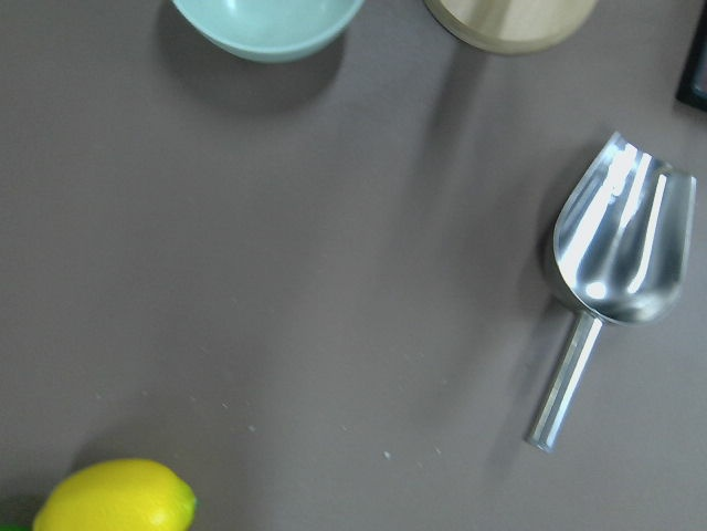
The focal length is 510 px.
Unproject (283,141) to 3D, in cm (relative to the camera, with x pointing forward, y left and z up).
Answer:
(36.9, 5.2, 8.9)

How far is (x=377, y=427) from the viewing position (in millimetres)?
365

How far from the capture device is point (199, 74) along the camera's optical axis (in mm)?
365

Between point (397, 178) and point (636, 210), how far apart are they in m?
0.17

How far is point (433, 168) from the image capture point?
0.38 m

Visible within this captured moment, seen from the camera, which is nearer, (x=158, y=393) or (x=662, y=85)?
(x=158, y=393)

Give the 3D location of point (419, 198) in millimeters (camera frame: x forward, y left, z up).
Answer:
(376, -47, 48)

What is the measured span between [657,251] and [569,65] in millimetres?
155

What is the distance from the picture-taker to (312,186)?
0.37 metres

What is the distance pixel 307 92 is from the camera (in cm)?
37.2

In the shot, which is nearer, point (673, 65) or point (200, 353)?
point (200, 353)

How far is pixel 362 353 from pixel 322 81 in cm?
20.0

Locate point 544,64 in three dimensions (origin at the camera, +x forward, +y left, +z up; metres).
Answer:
(0.390, -0.144, 0.152)

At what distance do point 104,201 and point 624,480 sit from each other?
0.43m

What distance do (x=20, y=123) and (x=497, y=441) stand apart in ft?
1.33

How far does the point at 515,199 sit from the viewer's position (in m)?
0.38

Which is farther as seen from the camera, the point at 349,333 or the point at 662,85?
the point at 662,85

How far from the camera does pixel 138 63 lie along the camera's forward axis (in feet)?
1.19

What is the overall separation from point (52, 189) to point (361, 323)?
23.4cm

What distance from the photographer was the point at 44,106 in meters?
0.35

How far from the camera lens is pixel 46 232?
13.81 inches
